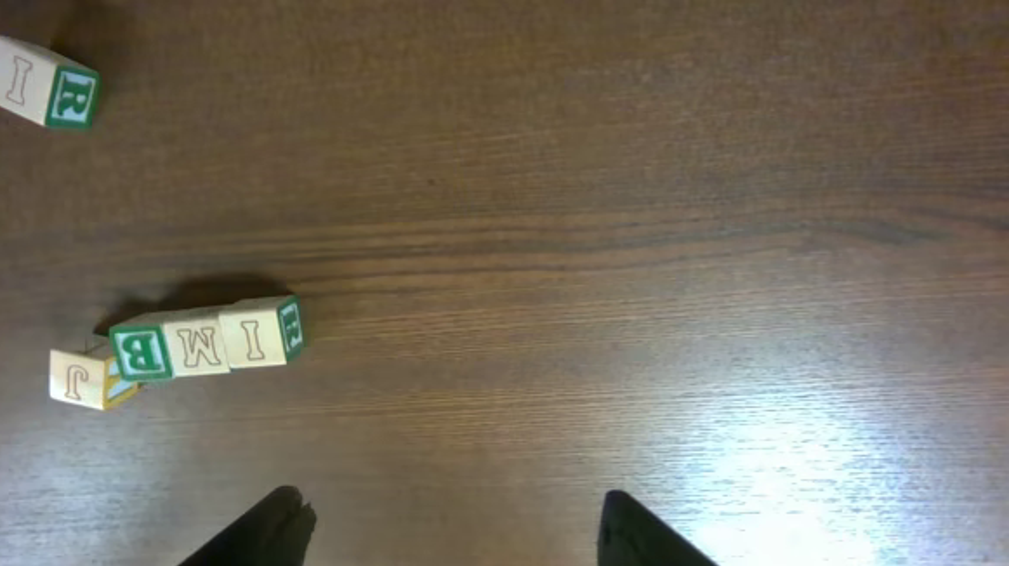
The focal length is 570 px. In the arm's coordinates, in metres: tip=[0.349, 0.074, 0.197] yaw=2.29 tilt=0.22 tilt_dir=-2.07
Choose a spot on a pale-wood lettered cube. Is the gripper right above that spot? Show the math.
Pale-wood lettered cube: at (39, 85)
Going straight down, the gripper lands at: (481, 292)
Gap right in the picture ≈ -0.205 m
Gap up in the picture ≈ 0.098 m
Picture right, in the arm's axes = (cos(yaw), sin(yaw)) = (cos(2.29), sin(2.29)) = (-0.659, 0.752)
Picture up, in the arm's axes = (-sin(yaw), cos(yaw)) = (-0.752, -0.659)
Move = gap right * picture right + gap up * picture up = -0.205 * (-0.659, 0.752) + 0.098 * (-0.752, -0.659) = (0.061, -0.219) m
Target = tip + move = (0.349, 0.074) + (0.061, -0.219) = (0.410, -0.145) m
Length of the move = sqrt(0.061^2 + (-0.219)^2) = 0.227 m
Lined up (within 0.02 m)? 0.227 >= 0.02, so no
